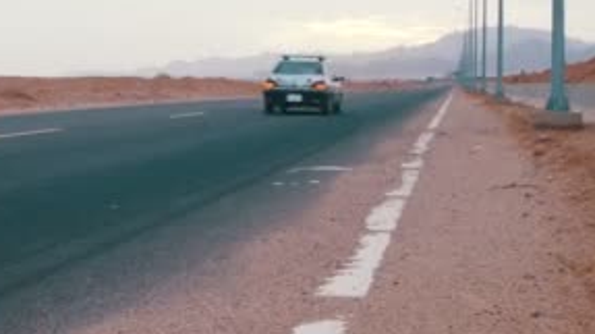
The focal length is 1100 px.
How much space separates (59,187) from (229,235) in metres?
3.19

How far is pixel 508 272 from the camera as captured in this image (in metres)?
6.54

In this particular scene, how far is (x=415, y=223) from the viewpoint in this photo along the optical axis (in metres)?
8.74

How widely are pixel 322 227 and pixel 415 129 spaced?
15.9 metres

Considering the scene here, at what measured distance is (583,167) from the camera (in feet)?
44.2

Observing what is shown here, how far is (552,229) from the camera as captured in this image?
842 cm

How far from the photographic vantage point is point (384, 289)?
6.01 metres

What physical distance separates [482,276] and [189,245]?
2063 mm

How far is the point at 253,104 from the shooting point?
142 ft

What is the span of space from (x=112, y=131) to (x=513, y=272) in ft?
48.5

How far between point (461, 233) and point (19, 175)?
18.0ft

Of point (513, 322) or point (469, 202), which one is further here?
point (469, 202)

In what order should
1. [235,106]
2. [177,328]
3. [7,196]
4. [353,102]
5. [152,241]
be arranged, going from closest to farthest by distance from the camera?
1. [177,328]
2. [152,241]
3. [7,196]
4. [235,106]
5. [353,102]

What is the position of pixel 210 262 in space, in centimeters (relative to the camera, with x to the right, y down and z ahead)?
(-54, 59, 682)

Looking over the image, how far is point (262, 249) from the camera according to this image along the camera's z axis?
735cm

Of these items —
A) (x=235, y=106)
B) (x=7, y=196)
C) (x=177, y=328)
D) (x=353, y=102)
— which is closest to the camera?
(x=177, y=328)

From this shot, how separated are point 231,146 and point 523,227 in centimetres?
929

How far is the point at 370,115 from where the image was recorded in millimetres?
33501

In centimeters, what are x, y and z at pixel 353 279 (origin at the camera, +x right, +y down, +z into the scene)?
(32, 64, 632)

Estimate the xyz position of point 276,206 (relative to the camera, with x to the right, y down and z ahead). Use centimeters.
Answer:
(-19, 35, 987)

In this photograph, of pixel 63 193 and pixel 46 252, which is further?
pixel 63 193

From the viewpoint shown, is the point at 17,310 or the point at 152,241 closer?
the point at 17,310

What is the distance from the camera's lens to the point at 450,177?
41.9 ft
